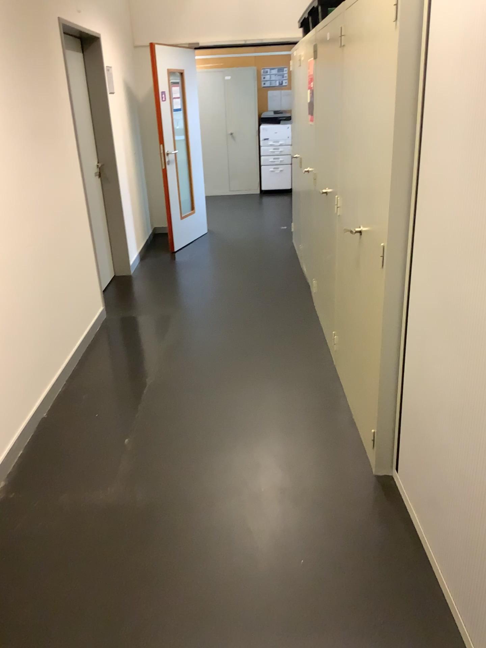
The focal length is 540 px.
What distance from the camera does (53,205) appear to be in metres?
3.08

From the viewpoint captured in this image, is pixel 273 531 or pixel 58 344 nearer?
pixel 273 531

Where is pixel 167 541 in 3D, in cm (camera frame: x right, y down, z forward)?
(-28, 83, 199)

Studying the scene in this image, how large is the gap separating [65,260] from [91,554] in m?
1.84

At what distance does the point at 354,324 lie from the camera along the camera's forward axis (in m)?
2.54

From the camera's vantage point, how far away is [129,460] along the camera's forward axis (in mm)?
2461

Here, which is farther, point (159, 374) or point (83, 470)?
point (159, 374)

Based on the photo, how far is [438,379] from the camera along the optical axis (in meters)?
1.66

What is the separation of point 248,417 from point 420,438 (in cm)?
108

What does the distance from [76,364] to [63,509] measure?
51.9 inches

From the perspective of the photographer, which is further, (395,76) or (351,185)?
(351,185)

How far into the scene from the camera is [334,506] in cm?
213

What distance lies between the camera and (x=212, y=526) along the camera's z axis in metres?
2.06

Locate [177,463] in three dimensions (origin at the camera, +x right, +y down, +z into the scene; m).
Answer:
(-0.29, 0.66, 2.43)

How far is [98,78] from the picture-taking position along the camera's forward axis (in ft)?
15.1

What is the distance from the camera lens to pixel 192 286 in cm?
477

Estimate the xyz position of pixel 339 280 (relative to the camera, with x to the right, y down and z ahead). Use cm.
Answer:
(53, -20, 293)

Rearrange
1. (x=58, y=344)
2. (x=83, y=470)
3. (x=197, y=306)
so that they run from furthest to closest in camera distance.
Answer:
(x=197, y=306), (x=58, y=344), (x=83, y=470)

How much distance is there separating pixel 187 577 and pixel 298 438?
2.99 ft

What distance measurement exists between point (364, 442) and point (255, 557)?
80cm

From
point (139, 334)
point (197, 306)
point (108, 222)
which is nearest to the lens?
point (139, 334)

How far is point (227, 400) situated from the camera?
2920mm

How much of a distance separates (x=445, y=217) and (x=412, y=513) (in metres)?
1.11
